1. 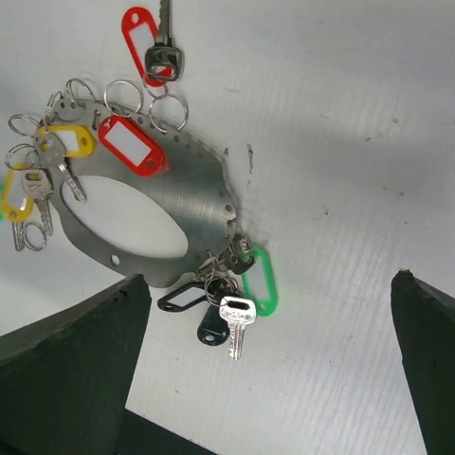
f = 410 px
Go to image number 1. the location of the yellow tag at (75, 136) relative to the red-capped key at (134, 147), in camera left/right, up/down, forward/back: 48 mm left, 12 mm up and 22 mm forward
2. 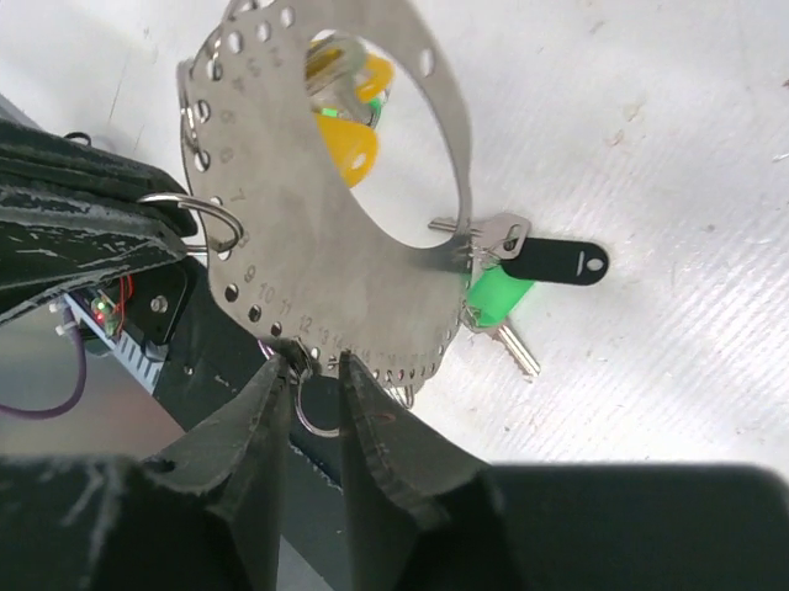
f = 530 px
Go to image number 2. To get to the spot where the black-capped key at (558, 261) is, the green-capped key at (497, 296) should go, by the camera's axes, 25 mm right, 16 mm up and 15 mm back.
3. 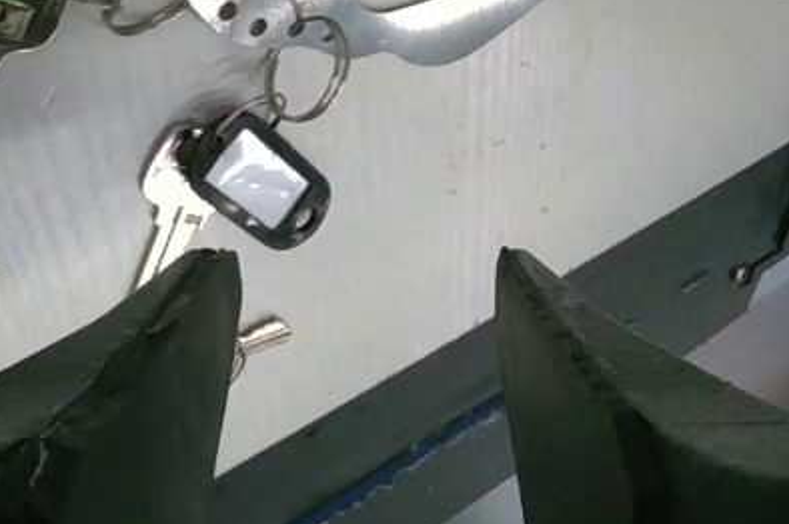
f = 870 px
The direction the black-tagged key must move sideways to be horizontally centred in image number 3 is right.
